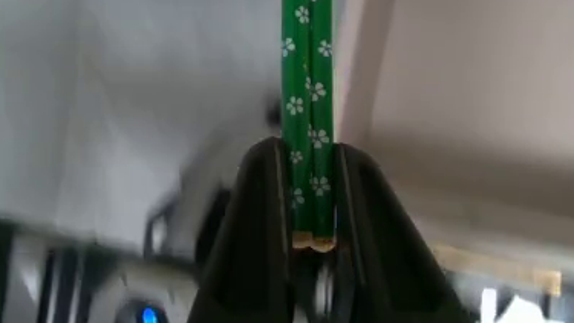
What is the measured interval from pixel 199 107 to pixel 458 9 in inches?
27.19

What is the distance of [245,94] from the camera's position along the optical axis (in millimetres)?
1119

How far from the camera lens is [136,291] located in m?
0.49

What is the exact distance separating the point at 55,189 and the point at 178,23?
567 millimetres

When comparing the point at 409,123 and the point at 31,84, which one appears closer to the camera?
the point at 409,123

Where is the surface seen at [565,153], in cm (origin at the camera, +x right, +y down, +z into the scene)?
(31.8, -0.8, 57.8)

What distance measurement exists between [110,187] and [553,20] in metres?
1.07

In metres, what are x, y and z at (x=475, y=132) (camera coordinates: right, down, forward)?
(0.227, -0.035, 0.611)

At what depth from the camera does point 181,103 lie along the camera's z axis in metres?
1.18

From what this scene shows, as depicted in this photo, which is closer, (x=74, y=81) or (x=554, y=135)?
(x=554, y=135)

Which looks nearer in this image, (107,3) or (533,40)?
(533,40)

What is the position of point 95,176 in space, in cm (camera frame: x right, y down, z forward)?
(-50.8, 4.1, 130.6)

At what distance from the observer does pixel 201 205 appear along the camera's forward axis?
91.4cm

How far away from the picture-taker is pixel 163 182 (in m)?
1.23

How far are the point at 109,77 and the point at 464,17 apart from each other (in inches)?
36.37

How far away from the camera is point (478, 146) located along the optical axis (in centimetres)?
61.1

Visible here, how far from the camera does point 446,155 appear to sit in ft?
2.05

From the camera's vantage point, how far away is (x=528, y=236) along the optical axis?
45.4 cm

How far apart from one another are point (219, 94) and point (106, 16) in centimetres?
38.0

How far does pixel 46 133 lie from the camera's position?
1.26 m

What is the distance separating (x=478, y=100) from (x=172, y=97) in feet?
2.54
